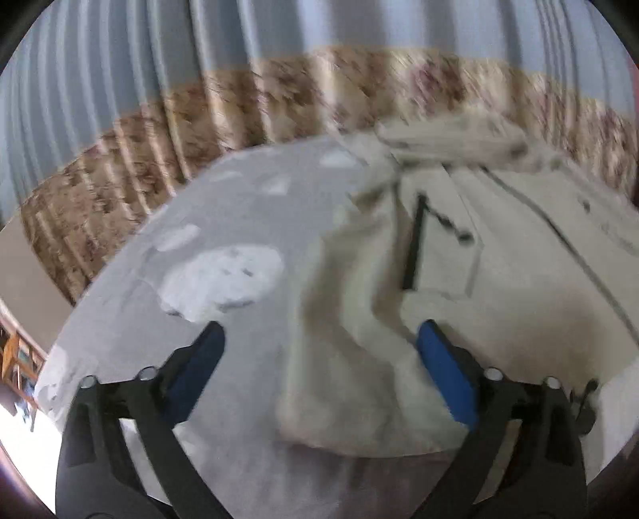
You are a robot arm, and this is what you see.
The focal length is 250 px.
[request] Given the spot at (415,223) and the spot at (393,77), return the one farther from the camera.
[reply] The spot at (393,77)
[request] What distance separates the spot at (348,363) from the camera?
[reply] Approx. 4.4 inches
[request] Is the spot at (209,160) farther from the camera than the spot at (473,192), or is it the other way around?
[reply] The spot at (209,160)
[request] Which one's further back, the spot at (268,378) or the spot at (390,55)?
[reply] The spot at (390,55)
